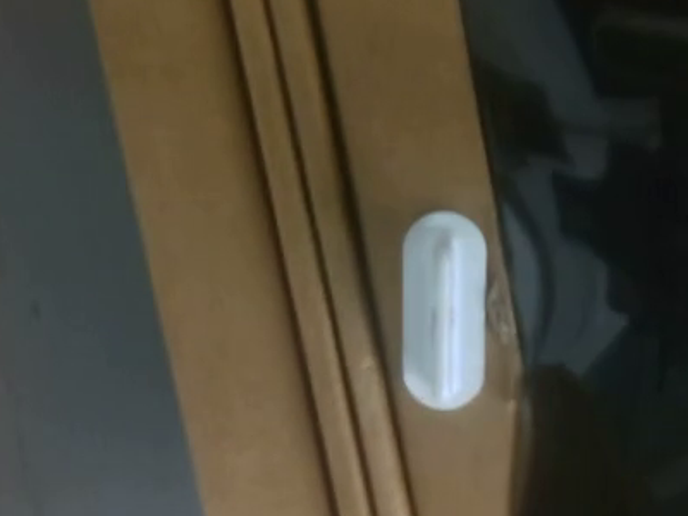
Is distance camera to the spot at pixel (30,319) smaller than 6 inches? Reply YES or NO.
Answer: NO
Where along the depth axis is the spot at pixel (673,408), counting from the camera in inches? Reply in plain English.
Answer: The range from the camera to the spot at pixel (673,408) is 8.2 inches.
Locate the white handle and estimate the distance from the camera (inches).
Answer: (444,310), 8.0 inches
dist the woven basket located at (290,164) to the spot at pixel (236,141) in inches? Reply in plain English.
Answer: This photo doesn't show any woven basket.
